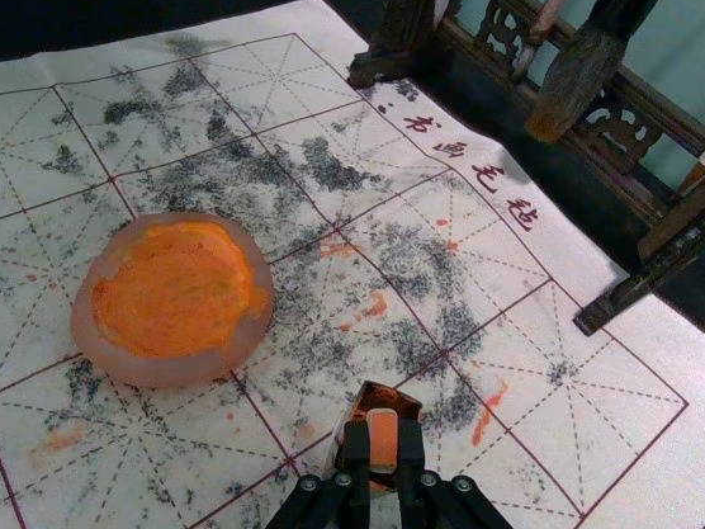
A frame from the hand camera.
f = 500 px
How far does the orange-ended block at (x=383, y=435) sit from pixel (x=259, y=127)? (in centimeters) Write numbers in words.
twenty-six centimetres
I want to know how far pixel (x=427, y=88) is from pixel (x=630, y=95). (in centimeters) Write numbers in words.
eighteen centimetres
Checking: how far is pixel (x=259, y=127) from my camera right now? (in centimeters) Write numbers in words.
thirty-five centimetres
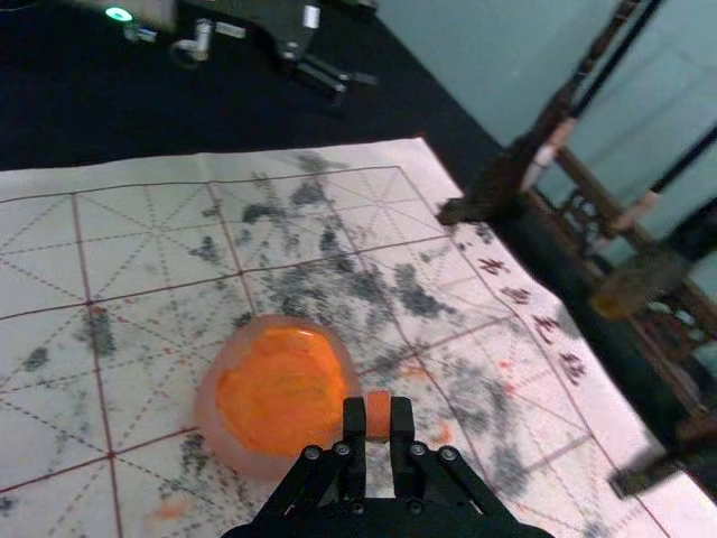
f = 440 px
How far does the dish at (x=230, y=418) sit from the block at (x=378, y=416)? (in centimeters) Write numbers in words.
twelve centimetres
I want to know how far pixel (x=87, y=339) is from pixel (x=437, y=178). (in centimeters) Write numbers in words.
thirty-four centimetres
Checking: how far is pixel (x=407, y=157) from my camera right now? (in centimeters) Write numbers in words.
forty-seven centimetres
